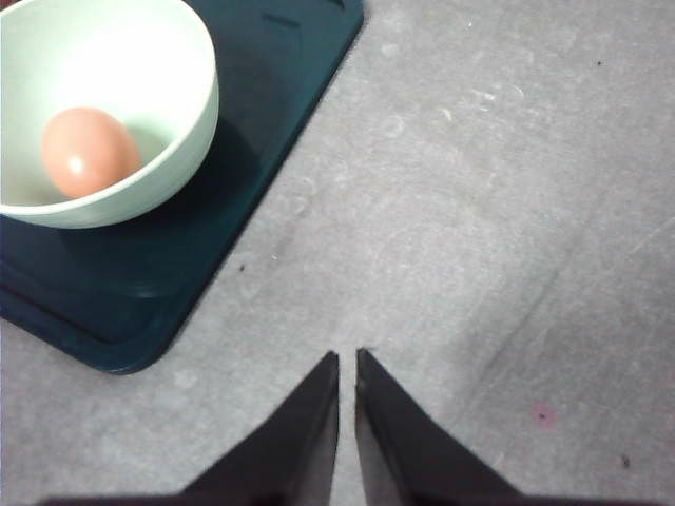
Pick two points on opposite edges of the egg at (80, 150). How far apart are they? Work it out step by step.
Actual size ≈ 4.1 cm
Opposite edges: (44, 169), (124, 129)
Size in the image = √((124 − 44)² + (169 − 129)²) = 89 px
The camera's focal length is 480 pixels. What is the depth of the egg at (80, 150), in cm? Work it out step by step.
Depth = focal length × actual size / size in the image = 480 × 4.1 / 89 = 22.1 cm
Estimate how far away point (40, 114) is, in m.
0.248
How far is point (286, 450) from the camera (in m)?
0.078
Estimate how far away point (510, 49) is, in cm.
28.9
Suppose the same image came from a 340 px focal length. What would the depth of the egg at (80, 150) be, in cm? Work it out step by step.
Depth = focal length × actual size / size in the image = 340 × 4.1 / 89 = 15.7 cm
